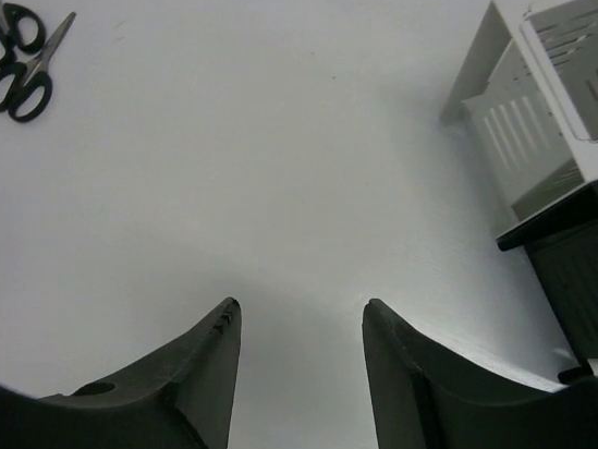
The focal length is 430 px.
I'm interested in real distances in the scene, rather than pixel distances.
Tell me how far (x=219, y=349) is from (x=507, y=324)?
26.0 cm

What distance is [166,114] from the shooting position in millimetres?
372

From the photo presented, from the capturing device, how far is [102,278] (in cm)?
34.0

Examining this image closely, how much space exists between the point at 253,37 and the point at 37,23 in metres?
0.204

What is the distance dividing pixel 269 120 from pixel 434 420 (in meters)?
0.321

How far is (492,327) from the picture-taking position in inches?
11.87

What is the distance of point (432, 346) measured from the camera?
97 millimetres

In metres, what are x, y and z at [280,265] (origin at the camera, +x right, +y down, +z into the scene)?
(-0.014, 0.031, 0.329)

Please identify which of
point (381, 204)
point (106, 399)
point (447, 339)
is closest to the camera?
point (106, 399)

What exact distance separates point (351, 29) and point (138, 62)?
0.190 metres

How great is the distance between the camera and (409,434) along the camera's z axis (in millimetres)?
82

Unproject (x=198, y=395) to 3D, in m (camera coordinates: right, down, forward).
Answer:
(-0.021, 0.035, 0.087)

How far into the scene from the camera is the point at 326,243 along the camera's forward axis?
0.329m

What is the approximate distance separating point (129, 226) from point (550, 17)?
317mm

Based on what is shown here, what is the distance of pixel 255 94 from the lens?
1.209 ft

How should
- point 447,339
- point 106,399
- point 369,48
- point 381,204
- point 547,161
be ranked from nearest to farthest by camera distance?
point 106,399 < point 547,161 < point 447,339 < point 381,204 < point 369,48

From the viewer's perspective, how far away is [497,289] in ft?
1.010

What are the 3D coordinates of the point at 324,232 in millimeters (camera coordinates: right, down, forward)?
(19, 7, 332)

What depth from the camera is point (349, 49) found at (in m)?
0.370

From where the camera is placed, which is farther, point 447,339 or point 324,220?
point 324,220

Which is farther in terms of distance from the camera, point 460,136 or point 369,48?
point 369,48

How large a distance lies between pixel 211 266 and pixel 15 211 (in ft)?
0.586

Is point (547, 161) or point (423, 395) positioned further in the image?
point (547, 161)
